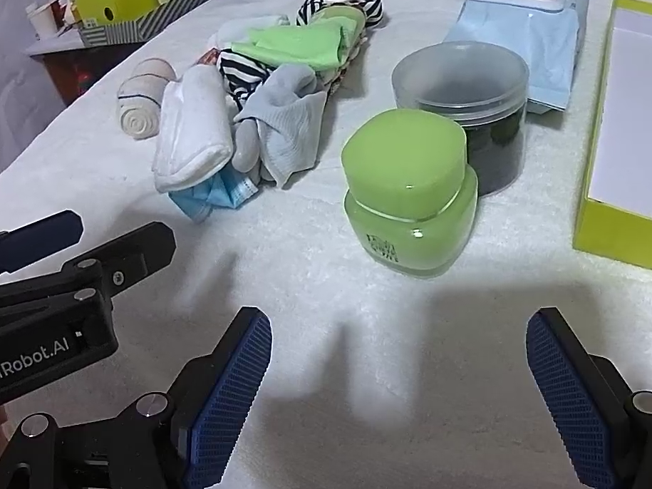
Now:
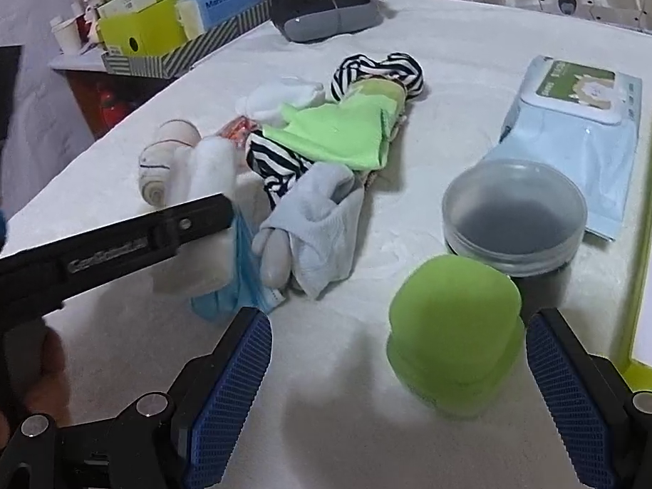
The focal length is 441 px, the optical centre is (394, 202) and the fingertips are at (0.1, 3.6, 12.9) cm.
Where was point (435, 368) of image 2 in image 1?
[390, 200]
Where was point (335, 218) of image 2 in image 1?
[300, 105]
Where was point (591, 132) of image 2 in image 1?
[533, 17]
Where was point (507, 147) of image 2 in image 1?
[454, 34]
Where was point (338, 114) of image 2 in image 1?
[301, 29]
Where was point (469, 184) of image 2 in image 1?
[418, 61]
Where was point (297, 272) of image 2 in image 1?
[266, 158]
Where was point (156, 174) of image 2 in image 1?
[134, 102]
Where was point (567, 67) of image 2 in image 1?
out of view
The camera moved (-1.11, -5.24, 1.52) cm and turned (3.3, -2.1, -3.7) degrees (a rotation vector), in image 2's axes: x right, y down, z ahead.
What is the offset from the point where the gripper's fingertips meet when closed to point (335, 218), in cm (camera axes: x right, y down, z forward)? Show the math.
Same point in image 1: (300, 105)
Lens distortion: small
Without the rotation = (300, 105) rotated by (-3.3, 2.1, 3.7) degrees = (323, 127)
Parallax in y = 127 − 218 = -91 px
Pixels from centre = 127 − 202 = -75 px
Depth = (focal length × move down − pixels from centre × move ahead) ÷ parallax = (441 × (-5.24) − (-75) × 1.52) ÷ (-91) = (-2310.84 − (-114)) ÷ (-91) = -2196.84 ÷ (-91) = 24.1 cm
Right of the camera = (x − centre x) × depth ÷ focal length = (335 − 394) × 24.1 ÷ 441 = -3.2 cm
Down from the camera = (y − centre y) × depth ÷ focal length = (218 − 202) × 24.1 ÷ 441 = 0.9 cm
Offset = (right, down, depth) − fingertips = (-3.2, 0.9, 24.1) − (0.1, 3.6, 12.9) = (-3.3, -2.7, 11.2) cm
Between the fingers? no
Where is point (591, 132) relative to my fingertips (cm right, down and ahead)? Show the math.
Same point in image 1: (533, 17)
Lens distortion: too large to triangulate
Depth ≈ 23.0 cm
Right of the camera ≈ 11.2 cm
Down from the camera ≈ -4.0 cm
Offset = (right, down, depth) − fingertips = (11.2, -4.0, 23.0) − (0.1, 3.6, 12.9) = (11.1, -7.6, 10.1) cm
Between the fingers? no
